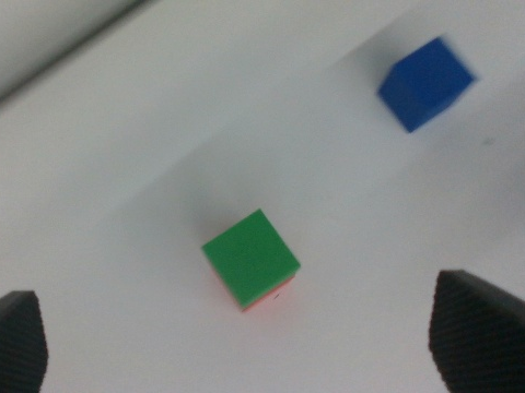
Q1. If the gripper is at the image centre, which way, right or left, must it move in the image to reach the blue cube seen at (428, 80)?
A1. Right

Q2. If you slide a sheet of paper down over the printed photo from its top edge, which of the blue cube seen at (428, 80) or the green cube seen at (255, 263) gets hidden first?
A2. The blue cube

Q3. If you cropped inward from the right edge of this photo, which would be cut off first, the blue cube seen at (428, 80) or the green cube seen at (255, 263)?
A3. The blue cube

